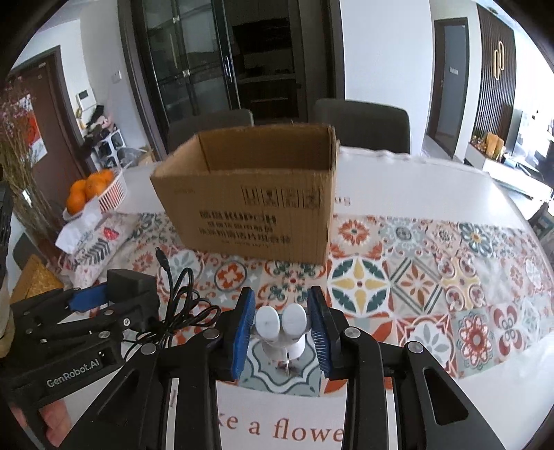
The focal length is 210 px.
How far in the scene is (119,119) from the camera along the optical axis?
127.0 cm

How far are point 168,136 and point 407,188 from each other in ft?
2.694

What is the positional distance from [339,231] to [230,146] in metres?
0.235

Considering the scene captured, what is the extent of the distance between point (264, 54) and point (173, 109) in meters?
2.205

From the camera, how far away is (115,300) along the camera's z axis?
131mm

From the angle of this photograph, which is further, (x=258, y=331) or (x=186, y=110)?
(x=186, y=110)

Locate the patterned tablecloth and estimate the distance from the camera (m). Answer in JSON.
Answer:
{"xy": [416, 277], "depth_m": 0.265}

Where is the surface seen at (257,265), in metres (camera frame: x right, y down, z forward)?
(-0.034, 0.040, 0.314)

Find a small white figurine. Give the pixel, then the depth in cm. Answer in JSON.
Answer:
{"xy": [281, 327], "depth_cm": 9.5}

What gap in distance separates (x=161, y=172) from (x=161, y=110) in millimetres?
1668

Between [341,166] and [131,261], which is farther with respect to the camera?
[341,166]

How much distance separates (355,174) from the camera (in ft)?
1.508

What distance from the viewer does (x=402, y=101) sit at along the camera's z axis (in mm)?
1005

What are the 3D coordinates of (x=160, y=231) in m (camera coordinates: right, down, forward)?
(-0.246, -0.015, 0.392)

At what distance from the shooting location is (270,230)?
10.28 inches

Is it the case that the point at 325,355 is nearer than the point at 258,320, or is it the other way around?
the point at 325,355

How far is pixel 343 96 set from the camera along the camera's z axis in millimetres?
1071

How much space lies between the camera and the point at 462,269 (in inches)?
10.06

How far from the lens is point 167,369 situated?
5.7 centimetres
